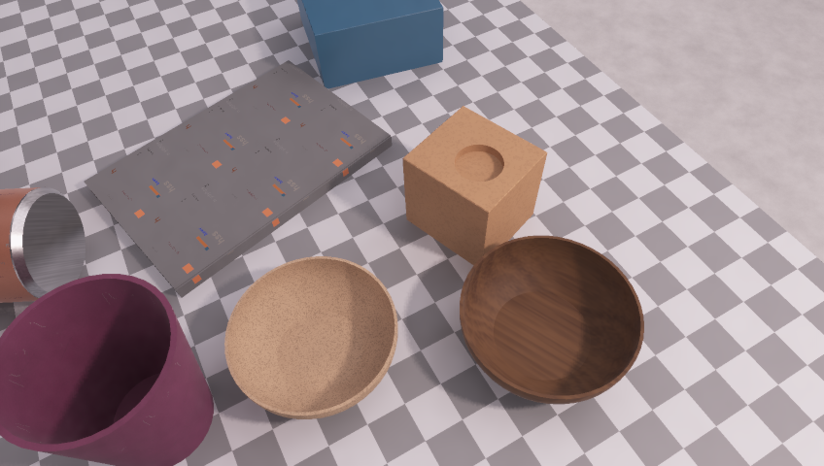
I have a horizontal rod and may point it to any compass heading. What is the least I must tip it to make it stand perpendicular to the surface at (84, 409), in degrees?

8 degrees

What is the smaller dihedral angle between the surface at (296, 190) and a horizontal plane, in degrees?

0 degrees

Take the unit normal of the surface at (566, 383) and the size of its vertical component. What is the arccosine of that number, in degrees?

34 degrees

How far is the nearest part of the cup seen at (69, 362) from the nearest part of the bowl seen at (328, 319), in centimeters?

1.5 centimeters

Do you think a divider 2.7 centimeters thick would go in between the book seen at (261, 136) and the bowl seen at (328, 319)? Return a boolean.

True

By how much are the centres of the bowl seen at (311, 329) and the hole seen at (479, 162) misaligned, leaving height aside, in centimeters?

14.3 centimeters

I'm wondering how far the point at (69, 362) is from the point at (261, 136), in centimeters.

22.2 centimeters

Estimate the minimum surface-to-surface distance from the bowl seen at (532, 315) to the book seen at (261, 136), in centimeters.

13.9 centimeters

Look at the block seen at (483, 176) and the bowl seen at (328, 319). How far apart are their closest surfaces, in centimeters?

6.3 centimeters

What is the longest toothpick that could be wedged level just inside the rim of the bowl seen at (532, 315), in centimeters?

10.3 centimeters

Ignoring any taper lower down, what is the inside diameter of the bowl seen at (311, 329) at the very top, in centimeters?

9.8 centimeters

